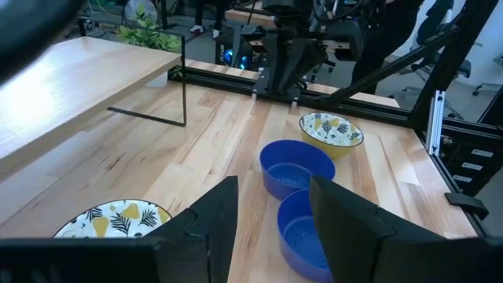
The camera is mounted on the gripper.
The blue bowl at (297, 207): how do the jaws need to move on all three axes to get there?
0.051 m to the right, then 0.152 m down, then 0.210 m forward
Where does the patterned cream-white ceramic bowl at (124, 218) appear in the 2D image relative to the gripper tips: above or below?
below
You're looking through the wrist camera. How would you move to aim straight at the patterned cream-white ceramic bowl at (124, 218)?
0.159 m to the left, then 0.126 m down
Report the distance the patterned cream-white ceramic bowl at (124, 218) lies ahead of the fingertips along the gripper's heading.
roughly 0.147 m
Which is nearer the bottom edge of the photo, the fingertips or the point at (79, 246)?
the point at (79, 246)
